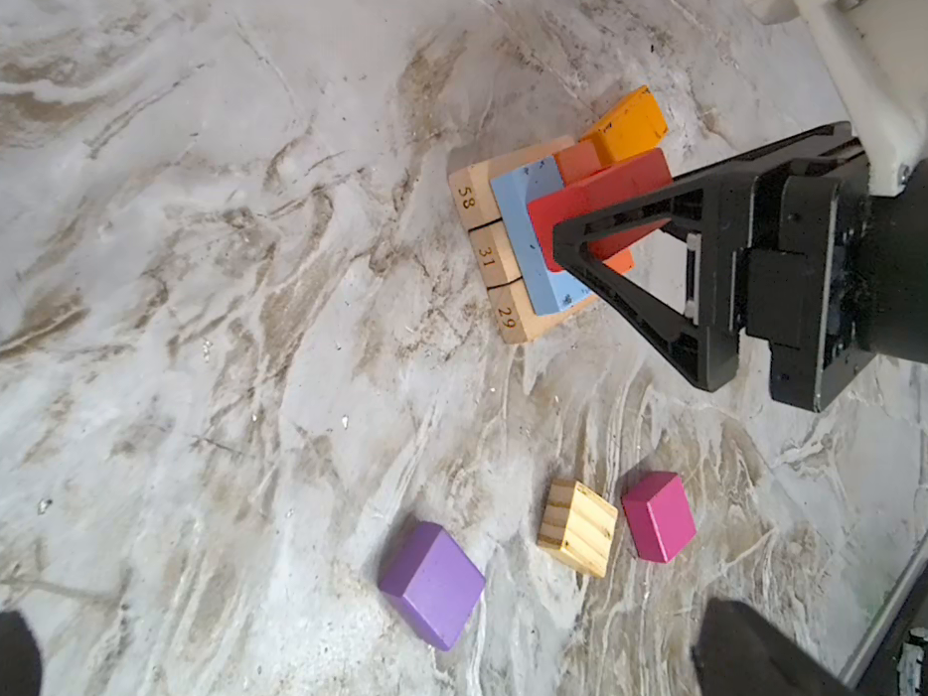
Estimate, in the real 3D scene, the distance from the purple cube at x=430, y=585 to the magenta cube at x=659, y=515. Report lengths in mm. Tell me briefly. Looks like 139 mm.
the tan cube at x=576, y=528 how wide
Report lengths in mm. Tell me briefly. About 35 mm across.
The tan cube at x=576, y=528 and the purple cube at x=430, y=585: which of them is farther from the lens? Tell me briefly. The tan cube is further.
